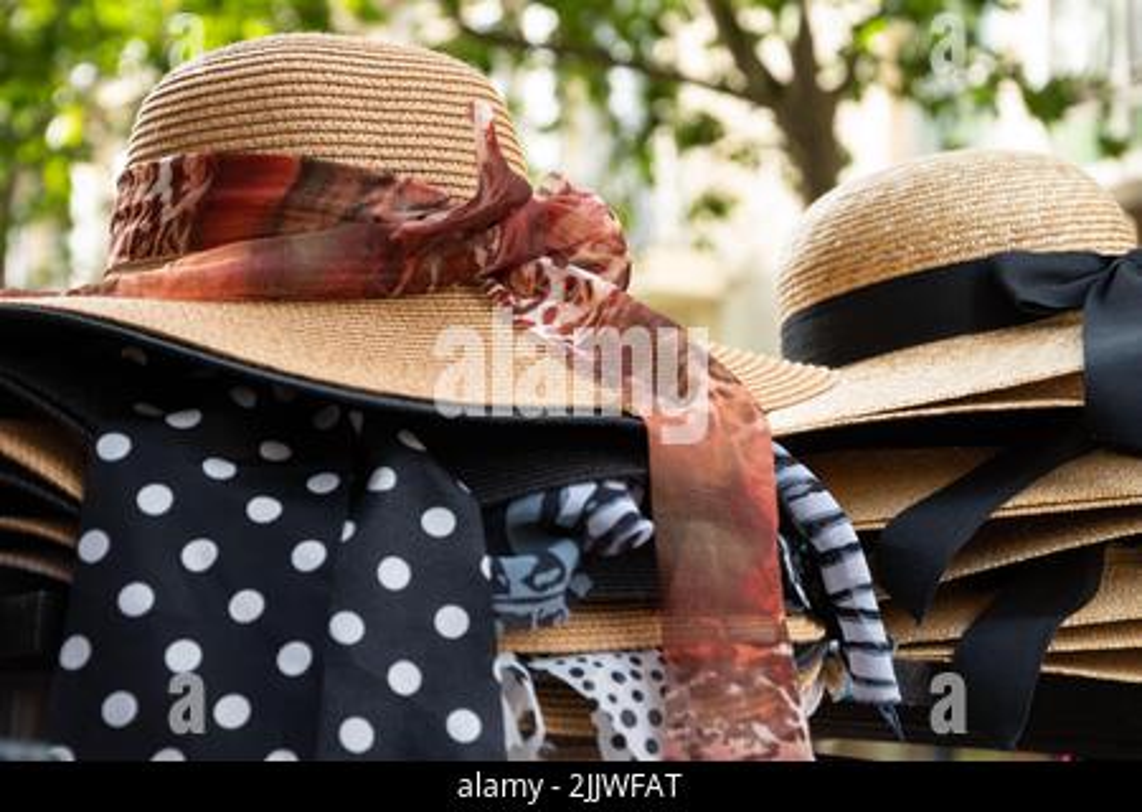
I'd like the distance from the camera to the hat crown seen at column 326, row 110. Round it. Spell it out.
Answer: one hundred ten centimetres
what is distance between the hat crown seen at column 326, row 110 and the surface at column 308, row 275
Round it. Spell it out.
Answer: eight centimetres
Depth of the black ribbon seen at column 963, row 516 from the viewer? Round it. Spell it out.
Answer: one hundred twenty centimetres
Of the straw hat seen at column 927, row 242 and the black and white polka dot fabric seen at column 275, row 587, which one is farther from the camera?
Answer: the straw hat
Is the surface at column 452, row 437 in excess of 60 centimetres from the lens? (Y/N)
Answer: Y
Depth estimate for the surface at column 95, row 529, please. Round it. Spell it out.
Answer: ninety-seven centimetres
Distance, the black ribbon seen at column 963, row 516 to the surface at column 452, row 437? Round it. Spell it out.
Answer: thirty centimetres
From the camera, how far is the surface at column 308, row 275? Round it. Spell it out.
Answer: one hundred seven centimetres
